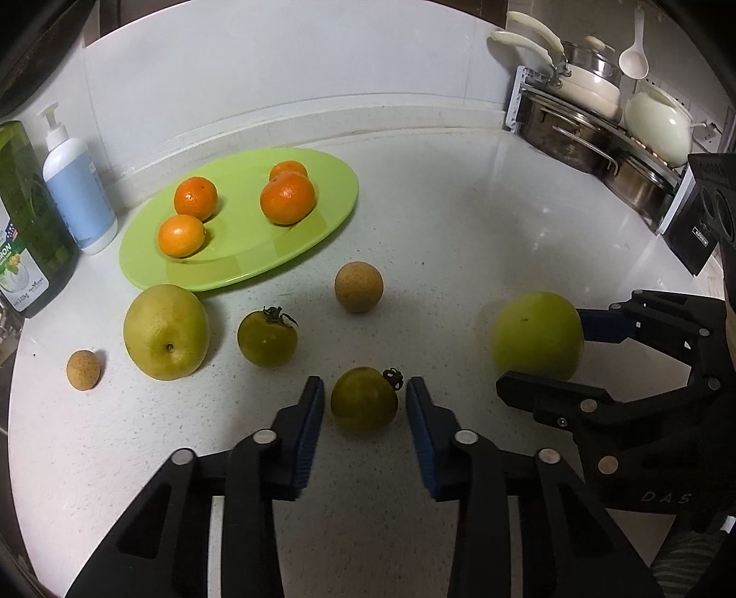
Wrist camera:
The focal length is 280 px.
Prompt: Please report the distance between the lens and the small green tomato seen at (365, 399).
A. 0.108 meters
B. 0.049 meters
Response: A

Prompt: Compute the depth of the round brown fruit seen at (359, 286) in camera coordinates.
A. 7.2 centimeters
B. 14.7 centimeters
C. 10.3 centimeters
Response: B

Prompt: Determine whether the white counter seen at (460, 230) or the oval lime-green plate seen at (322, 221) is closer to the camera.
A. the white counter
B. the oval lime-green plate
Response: B

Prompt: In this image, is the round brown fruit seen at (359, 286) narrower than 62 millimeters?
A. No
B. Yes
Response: B

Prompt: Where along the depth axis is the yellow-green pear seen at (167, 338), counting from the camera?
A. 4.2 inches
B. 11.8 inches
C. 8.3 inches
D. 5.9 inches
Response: A

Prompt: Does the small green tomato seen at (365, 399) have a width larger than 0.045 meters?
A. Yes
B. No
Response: B

